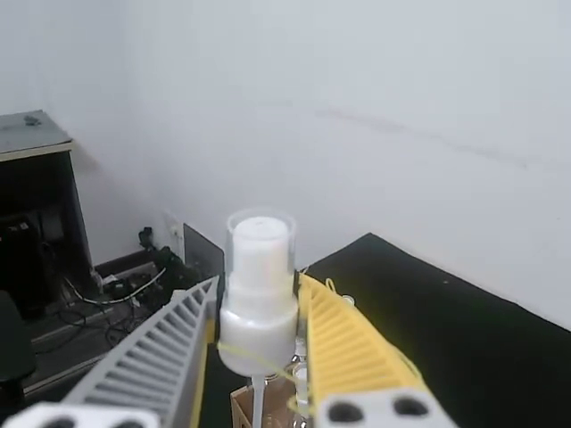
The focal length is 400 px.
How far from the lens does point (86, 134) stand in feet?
4.62

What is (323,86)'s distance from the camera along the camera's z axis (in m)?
0.79

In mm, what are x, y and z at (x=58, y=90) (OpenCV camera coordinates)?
(-711, -384, 1323)

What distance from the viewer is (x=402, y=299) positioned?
0.73 m

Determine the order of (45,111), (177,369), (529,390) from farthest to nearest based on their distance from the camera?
1. (45,111)
2. (529,390)
3. (177,369)

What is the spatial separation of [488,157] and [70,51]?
1.25 metres

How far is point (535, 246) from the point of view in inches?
24.09

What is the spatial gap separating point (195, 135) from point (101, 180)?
535 mm

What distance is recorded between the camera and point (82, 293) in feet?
4.82

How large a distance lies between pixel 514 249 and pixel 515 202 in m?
0.08

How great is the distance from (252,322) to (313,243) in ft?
2.81

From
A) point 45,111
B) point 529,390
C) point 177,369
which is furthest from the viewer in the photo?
point 45,111

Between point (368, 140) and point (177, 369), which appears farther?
point (368, 140)

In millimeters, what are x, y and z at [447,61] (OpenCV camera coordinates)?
(255, -221, 611)

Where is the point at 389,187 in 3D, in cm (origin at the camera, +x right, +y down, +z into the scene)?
(21.1, -3.9, 76.1)

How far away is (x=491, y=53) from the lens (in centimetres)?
56.6

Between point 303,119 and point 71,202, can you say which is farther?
point 71,202

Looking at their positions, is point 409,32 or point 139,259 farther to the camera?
point 139,259

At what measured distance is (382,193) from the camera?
30.55 inches

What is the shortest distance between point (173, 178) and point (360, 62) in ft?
2.73

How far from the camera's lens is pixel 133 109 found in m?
1.40

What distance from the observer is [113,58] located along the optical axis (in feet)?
4.33

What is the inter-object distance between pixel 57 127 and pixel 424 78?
1221 millimetres
